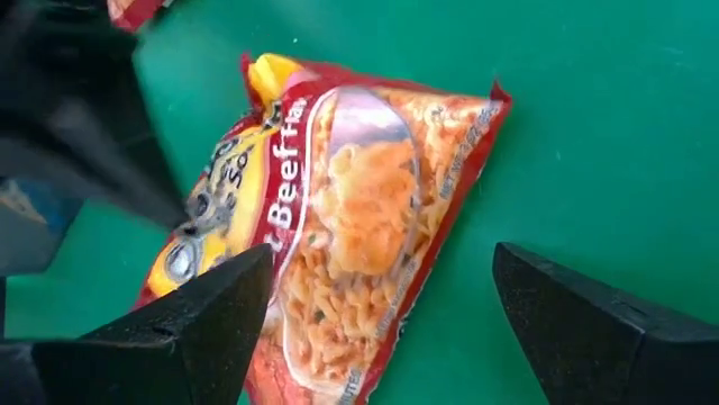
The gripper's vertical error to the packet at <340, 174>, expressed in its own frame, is 0.023m up.
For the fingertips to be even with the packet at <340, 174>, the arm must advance 0.017m.
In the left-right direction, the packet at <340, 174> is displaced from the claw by 0.016m left.
